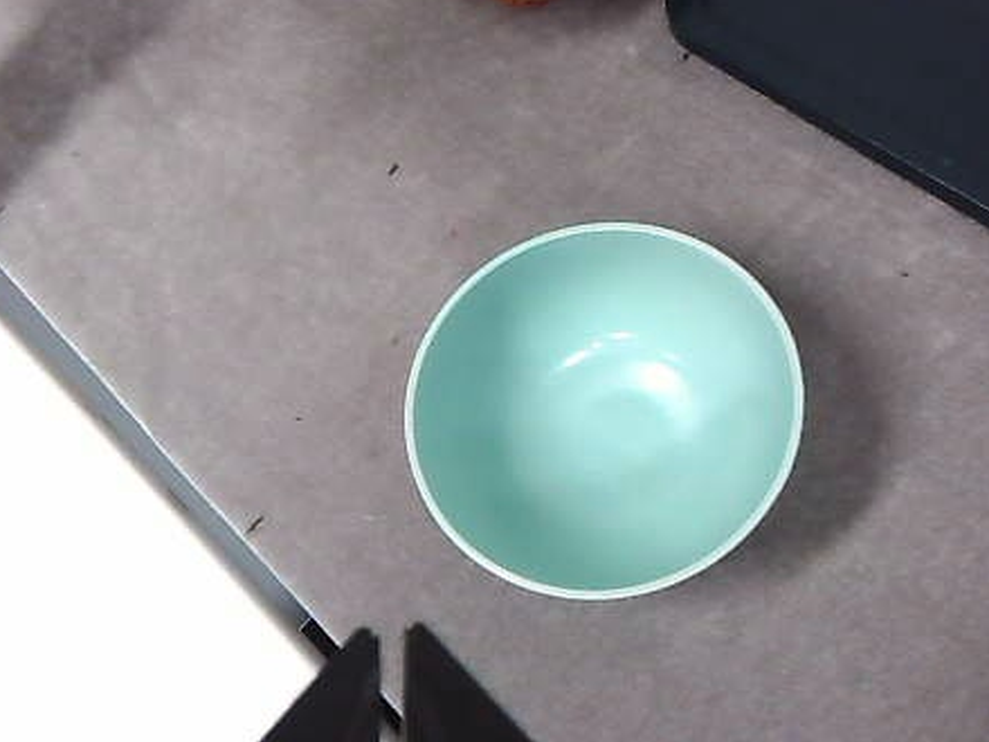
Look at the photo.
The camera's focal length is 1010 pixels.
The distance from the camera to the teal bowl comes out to 36.2 centimeters.
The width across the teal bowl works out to 12.3 centimeters.
